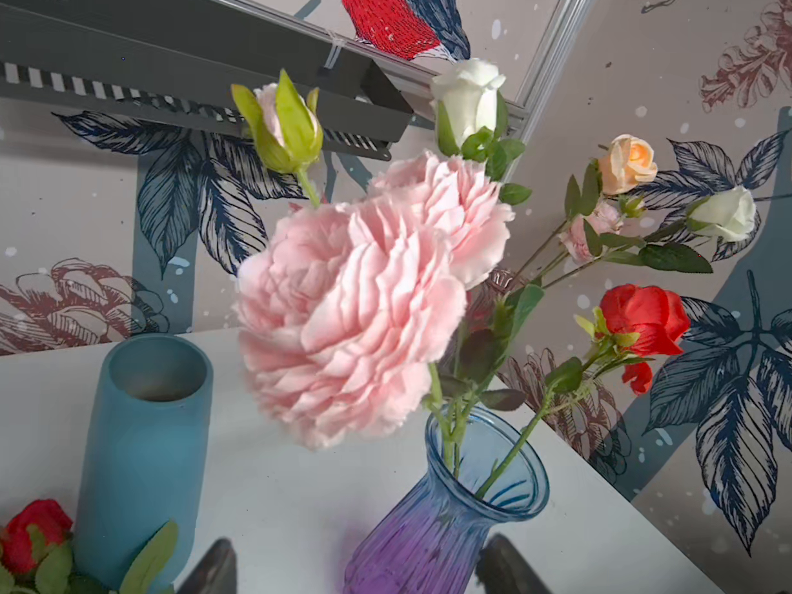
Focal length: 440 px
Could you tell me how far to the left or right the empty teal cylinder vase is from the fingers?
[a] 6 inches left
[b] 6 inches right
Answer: [a]
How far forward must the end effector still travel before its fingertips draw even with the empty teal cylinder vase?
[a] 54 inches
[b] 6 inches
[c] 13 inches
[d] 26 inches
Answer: [b]
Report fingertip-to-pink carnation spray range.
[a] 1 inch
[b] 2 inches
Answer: [b]
